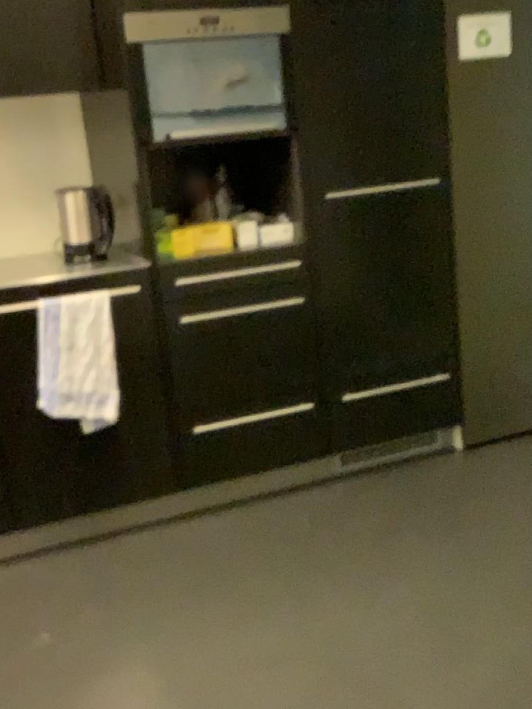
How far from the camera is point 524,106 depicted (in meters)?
4.05

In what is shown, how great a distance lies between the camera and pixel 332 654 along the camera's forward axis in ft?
9.21

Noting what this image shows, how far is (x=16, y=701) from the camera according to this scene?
2724mm

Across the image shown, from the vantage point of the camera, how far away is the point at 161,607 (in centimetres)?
315

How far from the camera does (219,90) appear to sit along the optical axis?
359 centimetres

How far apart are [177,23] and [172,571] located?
66.5 inches

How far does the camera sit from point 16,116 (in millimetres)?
3961

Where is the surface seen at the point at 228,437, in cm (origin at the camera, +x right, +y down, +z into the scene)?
(-13, 29, 386)

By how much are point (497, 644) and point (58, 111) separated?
243 cm

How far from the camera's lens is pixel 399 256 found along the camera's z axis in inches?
157

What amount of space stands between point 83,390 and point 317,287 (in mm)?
883

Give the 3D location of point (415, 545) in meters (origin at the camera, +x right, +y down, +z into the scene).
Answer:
(0.46, 0.59, 3.39)

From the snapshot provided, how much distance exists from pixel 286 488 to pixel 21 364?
103 cm

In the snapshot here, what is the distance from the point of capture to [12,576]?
3.43 m

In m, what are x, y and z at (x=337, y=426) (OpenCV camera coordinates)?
(0.26, 0.26, 4.03)

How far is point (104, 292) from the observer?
3553 mm
